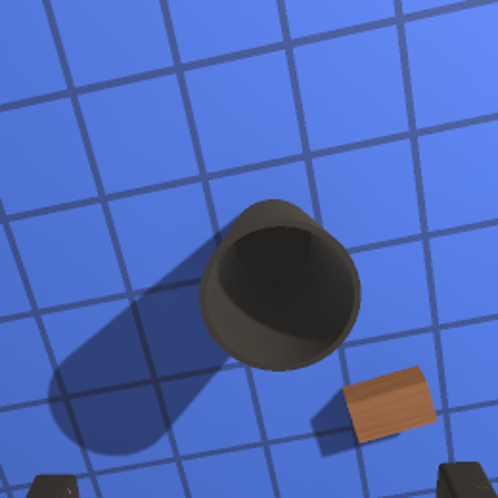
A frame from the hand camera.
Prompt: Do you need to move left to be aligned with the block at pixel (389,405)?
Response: no

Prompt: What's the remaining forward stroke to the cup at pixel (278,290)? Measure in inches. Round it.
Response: 9 in

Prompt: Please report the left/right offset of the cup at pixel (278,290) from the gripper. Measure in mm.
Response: 16 mm right

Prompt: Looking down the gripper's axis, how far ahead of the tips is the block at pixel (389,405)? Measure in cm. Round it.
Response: 21 cm

